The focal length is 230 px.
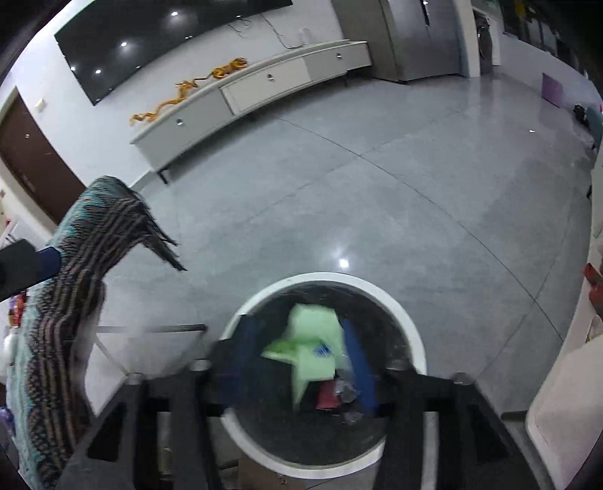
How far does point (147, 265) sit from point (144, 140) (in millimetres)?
807

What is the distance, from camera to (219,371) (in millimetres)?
75

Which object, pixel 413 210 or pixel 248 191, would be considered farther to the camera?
pixel 248 191

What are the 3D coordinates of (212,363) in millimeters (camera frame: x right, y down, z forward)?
(-33, 39, 80)

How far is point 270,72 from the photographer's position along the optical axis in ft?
3.63

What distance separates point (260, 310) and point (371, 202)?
53.1 cm

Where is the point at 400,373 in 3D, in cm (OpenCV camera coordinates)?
(3.7, 4.0, 7.1)

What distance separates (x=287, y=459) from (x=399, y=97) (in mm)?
1686

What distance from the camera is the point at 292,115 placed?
4.116ft

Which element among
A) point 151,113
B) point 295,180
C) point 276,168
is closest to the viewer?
point 295,180

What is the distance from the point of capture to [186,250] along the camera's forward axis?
0.83 m

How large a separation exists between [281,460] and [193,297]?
1.987ft

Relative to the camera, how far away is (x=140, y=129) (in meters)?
1.08

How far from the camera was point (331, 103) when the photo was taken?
4.020ft

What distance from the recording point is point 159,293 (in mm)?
751

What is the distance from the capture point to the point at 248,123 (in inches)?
55.17

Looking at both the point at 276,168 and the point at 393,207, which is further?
the point at 276,168

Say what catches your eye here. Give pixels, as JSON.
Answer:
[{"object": "green wrapper", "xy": [315, 345]}]
